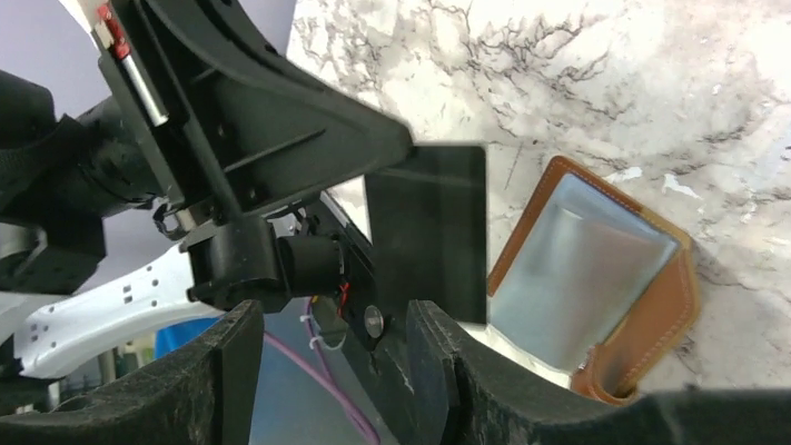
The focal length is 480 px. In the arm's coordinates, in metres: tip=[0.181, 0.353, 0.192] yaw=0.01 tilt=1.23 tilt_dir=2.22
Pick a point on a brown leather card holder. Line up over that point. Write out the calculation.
Brown leather card holder: pixel (661, 316)
Spot straight below the gripper: (637, 282)
Offset right in the picture ≈ 0.024 m
Offset up in the picture ≈ -0.012 m
Picture right, in the arm's axes = (cos(yaw), sin(yaw)) = (cos(0.01), sin(0.01)) = (1.000, 0.010)
Picture up, in the arm's axes = (-sin(yaw), cos(yaw)) = (-0.010, 1.000)
Move = offset right × picture right + offset up × picture up = 0.024 × (1.000, 0.010) + (-0.012) × (-0.010, 1.000) = (0.024, -0.012) m
New position = tip + move = (0.181, 0.353) + (0.024, -0.012) = (0.205, 0.341) m
Length of the move = √(0.024² + (-0.012)²) = 0.027 m
Already lined up (within 0.02 m)? 0.027 ≥ 0.02, so no
